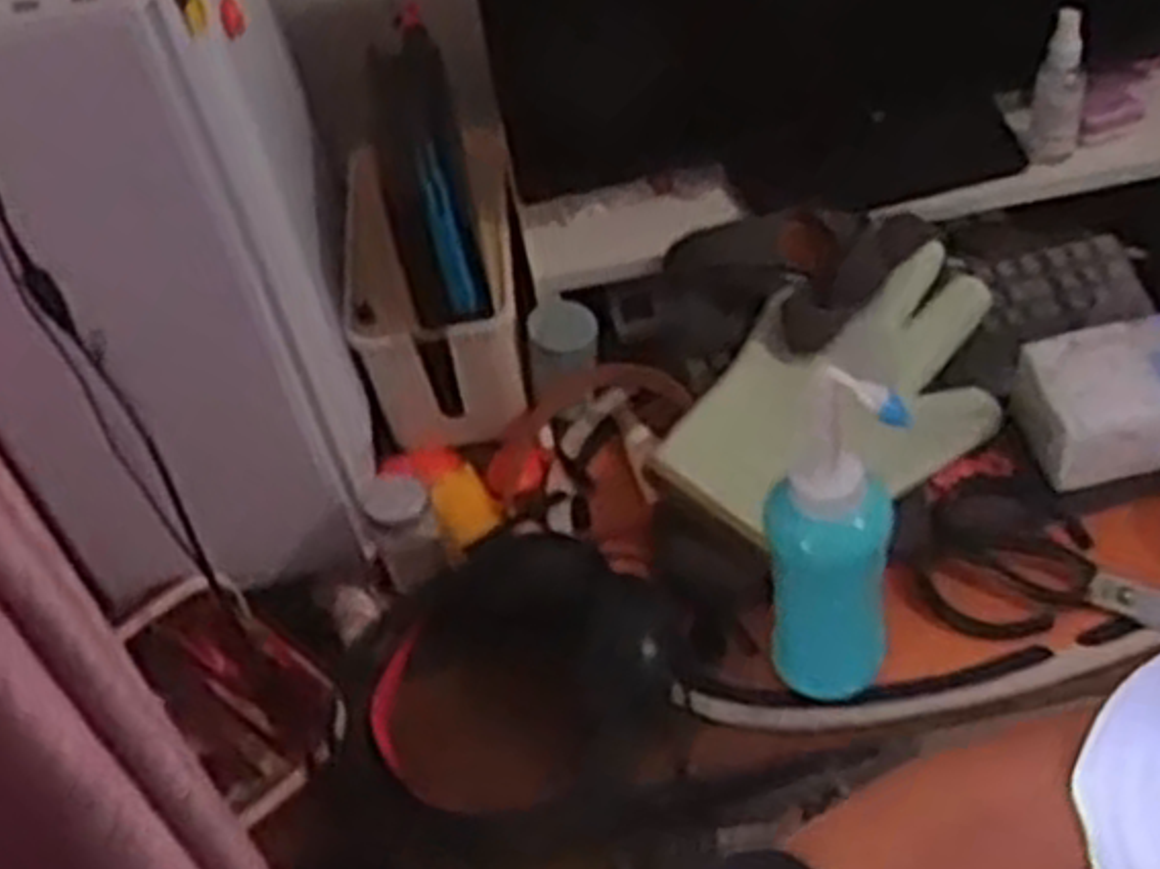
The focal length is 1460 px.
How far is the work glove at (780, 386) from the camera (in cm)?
100.2
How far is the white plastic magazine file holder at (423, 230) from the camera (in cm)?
103.9
